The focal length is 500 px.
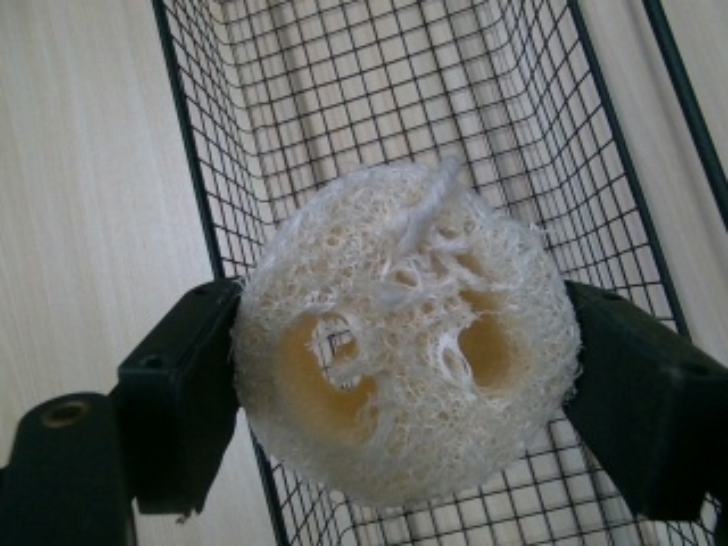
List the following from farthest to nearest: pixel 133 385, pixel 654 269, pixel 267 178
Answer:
1. pixel 267 178
2. pixel 654 269
3. pixel 133 385

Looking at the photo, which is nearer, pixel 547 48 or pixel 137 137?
pixel 547 48

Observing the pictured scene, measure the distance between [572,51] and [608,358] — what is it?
0.713 ft

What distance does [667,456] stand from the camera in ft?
0.222

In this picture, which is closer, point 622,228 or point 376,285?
point 376,285

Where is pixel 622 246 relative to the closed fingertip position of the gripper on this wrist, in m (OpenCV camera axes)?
(0.116, -0.019, 0.123)

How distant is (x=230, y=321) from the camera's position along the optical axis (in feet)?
0.271

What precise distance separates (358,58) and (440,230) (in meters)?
0.217

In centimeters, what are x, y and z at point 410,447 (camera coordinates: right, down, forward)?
(0.7, 2.6, 7.3)

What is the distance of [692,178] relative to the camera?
0.234m

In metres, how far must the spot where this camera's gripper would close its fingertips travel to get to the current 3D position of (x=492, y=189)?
0.153

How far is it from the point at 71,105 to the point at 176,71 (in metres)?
0.141

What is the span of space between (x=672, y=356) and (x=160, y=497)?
0.074 meters

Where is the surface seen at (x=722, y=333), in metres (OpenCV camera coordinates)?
(0.162, 0.027, 0.227)

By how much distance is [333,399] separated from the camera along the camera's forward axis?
77 millimetres

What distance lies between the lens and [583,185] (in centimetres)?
24.0

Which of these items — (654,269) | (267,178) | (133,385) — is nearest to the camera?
(133,385)

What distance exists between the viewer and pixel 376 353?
7.3 cm

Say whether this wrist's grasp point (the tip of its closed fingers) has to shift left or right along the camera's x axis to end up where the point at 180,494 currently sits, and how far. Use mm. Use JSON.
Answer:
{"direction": "left", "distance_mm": 31}

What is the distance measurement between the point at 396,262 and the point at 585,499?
0.702 ft

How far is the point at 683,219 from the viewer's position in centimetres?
23.3

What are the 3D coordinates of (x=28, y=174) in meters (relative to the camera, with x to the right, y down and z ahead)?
(-0.195, -0.058, 0.280)

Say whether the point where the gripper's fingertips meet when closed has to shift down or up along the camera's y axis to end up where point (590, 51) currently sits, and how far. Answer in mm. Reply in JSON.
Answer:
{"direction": "up", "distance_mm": 83}

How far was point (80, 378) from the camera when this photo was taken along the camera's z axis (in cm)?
26.5

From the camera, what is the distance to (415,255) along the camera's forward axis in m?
0.072
